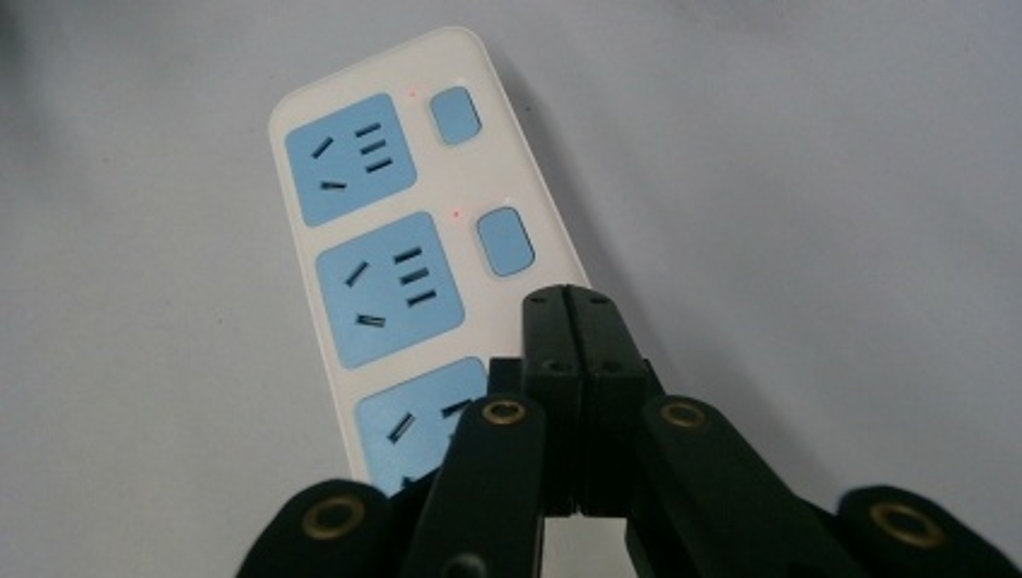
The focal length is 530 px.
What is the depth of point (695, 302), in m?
0.15
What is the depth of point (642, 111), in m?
0.17
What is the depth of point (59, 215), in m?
0.20
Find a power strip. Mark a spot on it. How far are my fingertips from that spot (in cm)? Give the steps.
Where the fingertips would meet: at (551, 319), depth ~ 11.2 cm
Power strip: at (430, 237), depth ~ 13.7 cm
Ahead = object depth - fingertip depth = 13.7 - 11.2 = 2.5 cm
Right of the fingertips ~ -3.0 cm
Down from the fingertips ~ -2.0 cm
Straight-line distance = sqrt(ahead**2 + right**2 + down**2) = sqrt(2.5**2 + (-3.0)**2 + (-2.0)**2) = 4.4 cm
